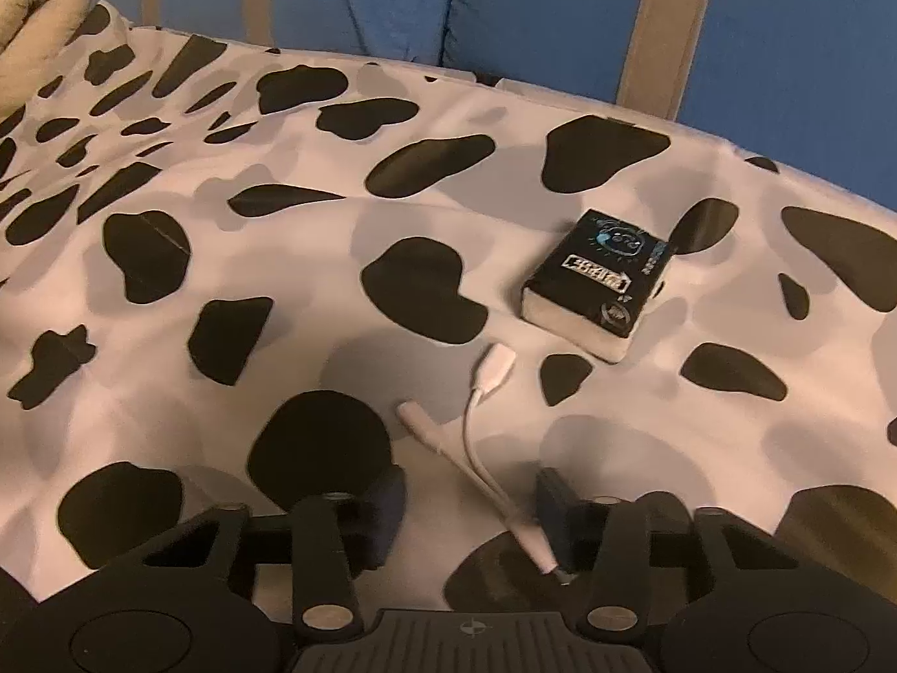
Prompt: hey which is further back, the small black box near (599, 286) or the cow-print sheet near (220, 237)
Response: It's the cow-print sheet.

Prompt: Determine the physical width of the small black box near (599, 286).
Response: It measures about 4.8cm.

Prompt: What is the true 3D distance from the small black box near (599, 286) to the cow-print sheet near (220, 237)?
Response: 19.8cm or so.

